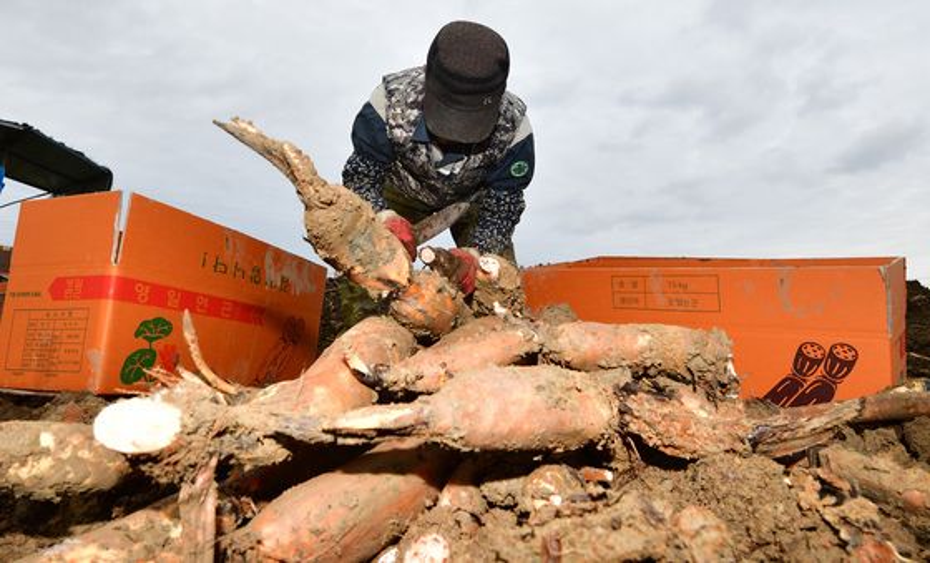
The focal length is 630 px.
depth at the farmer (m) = 1.30
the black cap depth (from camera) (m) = 1.15
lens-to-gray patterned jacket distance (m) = 1.37
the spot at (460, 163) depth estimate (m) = 1.36
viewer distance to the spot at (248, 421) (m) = 0.67
